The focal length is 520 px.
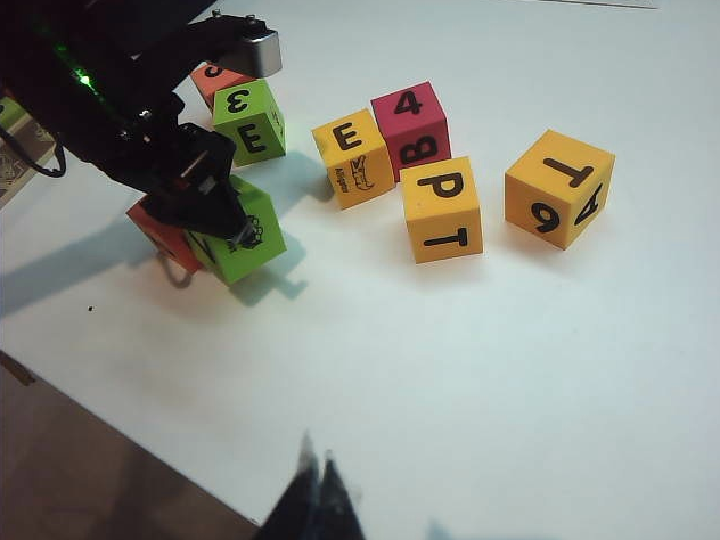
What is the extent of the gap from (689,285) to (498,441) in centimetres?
15.9

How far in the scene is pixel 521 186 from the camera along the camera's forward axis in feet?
1.14

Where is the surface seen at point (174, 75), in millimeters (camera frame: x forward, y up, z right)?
(290, 108, -103)

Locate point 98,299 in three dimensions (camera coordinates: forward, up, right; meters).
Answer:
(0.441, -0.024, -0.219)

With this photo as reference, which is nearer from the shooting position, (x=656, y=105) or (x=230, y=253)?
(x=230, y=253)

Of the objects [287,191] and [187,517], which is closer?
[287,191]

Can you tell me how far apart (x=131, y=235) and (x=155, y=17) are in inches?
13.11

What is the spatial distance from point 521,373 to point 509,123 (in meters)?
0.23

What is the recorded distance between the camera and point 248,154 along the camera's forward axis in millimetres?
487

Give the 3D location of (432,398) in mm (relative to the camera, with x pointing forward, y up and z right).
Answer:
(325, -80, 45)

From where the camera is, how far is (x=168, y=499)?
43.41 inches

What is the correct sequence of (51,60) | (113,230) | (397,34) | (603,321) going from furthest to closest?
(397,34), (113,230), (603,321), (51,60)

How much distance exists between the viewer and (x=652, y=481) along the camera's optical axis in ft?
0.89

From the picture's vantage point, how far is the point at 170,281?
433mm

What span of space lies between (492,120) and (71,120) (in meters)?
0.33

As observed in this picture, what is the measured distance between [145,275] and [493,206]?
0.29 m

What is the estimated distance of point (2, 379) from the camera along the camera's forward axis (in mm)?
1406

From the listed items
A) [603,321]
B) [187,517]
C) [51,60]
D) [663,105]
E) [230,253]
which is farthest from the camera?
[187,517]

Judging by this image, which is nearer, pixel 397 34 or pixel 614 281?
pixel 614 281

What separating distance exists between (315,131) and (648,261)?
26.4 cm

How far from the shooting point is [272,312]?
39.1 centimetres

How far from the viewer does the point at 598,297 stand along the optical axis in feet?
1.10

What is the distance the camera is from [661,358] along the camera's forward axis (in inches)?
12.05
